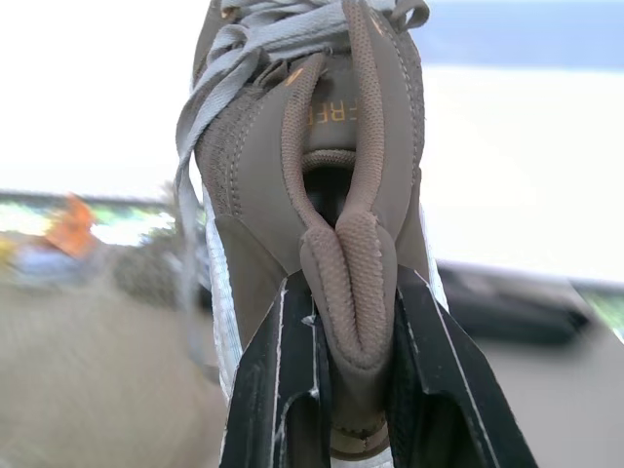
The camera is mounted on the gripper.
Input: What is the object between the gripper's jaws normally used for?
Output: Wearing on the foot
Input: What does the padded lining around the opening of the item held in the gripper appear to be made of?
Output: It appears to be made of a soft, textured mesh fabric.
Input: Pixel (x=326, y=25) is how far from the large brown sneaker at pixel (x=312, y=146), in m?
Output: approximately 0.039 metres
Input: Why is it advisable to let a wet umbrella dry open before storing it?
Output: Letting it dry open helps to prevent mildew, unpleasant odours and rust.
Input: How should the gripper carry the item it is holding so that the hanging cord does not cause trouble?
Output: It should keep a steady grip and move slowly so that the dangling cord does not snag on anything nearby.
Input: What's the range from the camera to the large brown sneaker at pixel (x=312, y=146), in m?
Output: approximately 0.103 metres
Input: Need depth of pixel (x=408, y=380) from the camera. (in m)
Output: approximately 0.061 metres
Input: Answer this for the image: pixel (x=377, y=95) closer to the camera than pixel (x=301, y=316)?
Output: no
